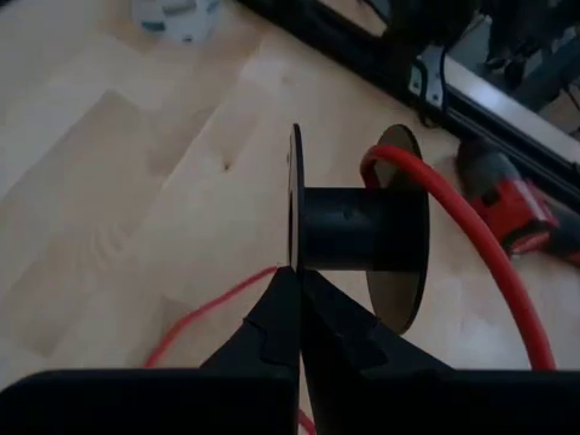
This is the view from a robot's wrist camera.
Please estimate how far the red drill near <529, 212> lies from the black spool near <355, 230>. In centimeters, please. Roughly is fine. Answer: 37
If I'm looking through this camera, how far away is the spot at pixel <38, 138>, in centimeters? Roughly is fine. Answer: 29
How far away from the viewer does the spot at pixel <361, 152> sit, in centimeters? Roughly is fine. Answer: 44
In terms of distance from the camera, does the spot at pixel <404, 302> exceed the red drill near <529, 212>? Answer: no
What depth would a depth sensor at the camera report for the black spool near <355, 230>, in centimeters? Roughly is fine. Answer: 12
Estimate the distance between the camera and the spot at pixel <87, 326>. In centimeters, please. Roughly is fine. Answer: 24
